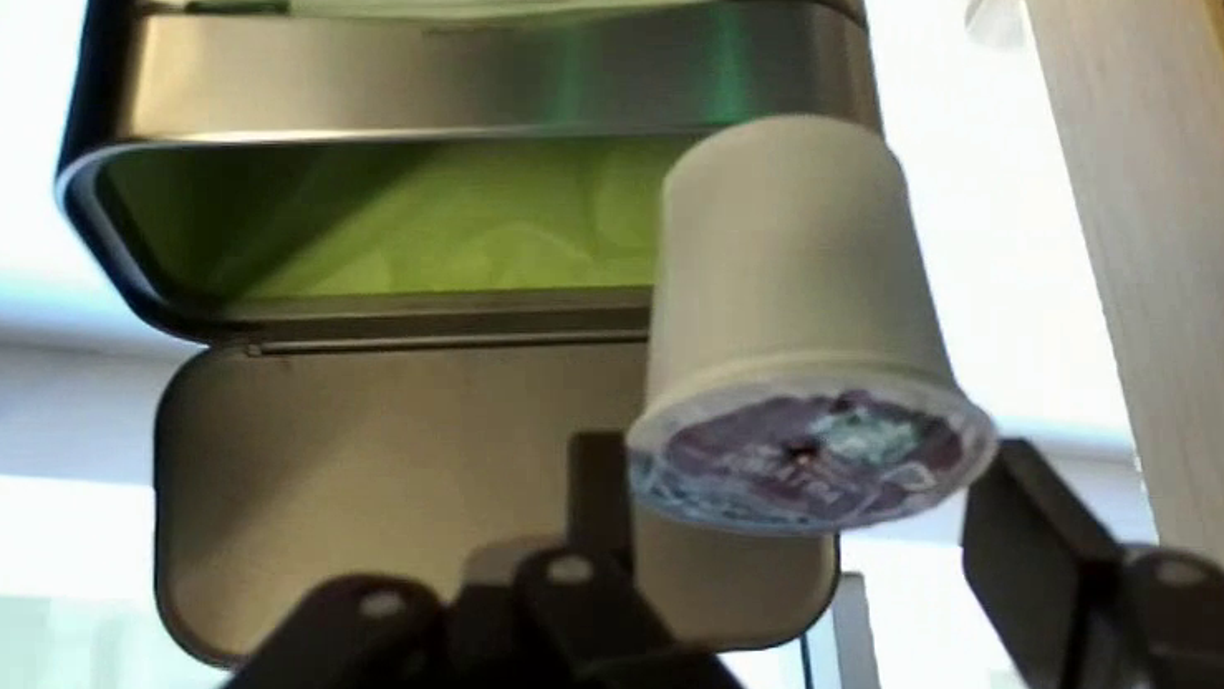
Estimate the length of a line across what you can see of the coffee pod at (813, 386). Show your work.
Physical size: about 6.3 cm
Endpoints: (813, 116), (813, 535)
Size in the image = 535 - 116 = 419 px
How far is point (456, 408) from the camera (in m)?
0.419
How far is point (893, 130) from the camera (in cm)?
67.1
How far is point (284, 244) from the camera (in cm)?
42.9
